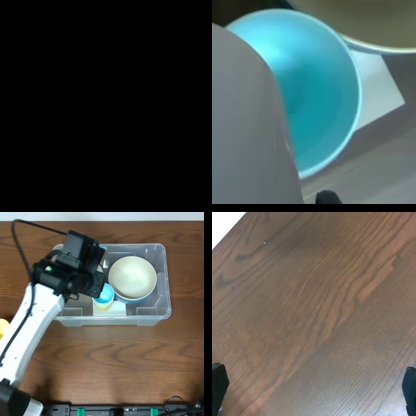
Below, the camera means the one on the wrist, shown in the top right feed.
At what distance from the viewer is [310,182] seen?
1.058ft

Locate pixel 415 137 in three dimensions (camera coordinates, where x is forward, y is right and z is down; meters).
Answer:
(0.336, 0.072, 0.025)

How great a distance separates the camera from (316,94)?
225 millimetres

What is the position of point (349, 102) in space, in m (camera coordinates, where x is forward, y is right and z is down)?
(0.212, 0.016, 0.000)

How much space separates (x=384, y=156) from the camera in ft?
1.089

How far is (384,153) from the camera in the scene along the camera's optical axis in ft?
1.089

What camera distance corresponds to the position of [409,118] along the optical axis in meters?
0.334

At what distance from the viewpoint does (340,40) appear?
0.201 meters

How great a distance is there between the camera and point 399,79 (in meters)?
0.332

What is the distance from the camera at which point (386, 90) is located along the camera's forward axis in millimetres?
329

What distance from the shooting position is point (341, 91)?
0.215 metres

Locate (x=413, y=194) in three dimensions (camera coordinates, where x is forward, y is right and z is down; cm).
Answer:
(33.7, 7.0, 6.5)
